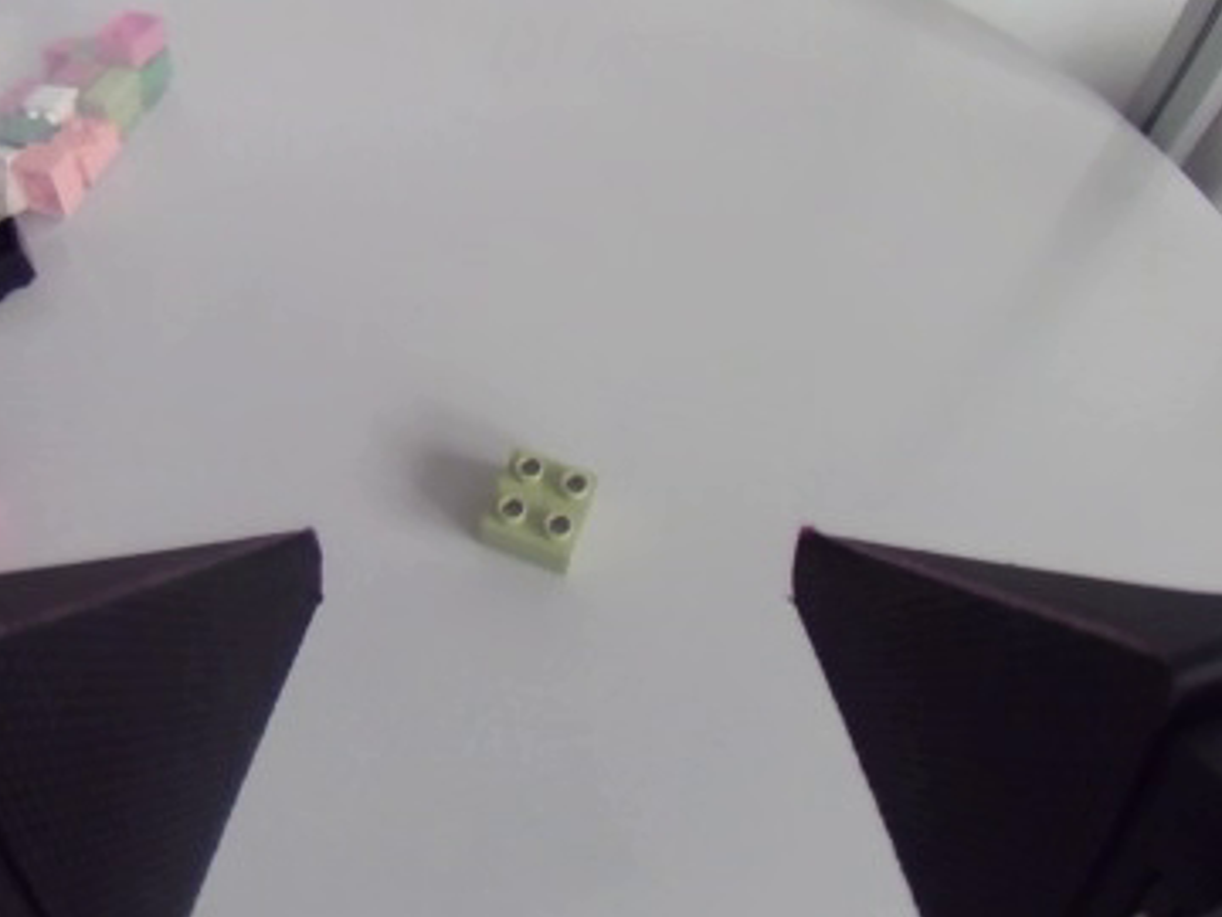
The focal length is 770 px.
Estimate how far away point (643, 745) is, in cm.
22.4
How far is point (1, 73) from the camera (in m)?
0.252
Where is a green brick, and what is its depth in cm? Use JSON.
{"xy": [534, 521], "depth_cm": 24.8}
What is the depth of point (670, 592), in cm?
25.6
